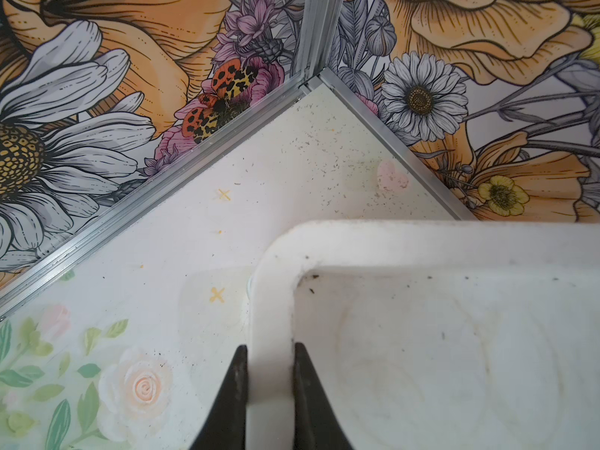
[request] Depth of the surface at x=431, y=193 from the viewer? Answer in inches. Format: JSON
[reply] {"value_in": 16.2}
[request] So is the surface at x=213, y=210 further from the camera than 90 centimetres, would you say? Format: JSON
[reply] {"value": false}
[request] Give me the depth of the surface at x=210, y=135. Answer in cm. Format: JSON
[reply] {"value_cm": 39.9}
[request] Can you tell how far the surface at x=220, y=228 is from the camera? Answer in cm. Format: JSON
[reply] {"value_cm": 36.2}
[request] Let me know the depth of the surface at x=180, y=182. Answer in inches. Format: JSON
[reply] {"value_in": 14.7}
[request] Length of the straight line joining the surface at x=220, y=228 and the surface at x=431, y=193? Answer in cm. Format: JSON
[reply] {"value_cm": 32.7}
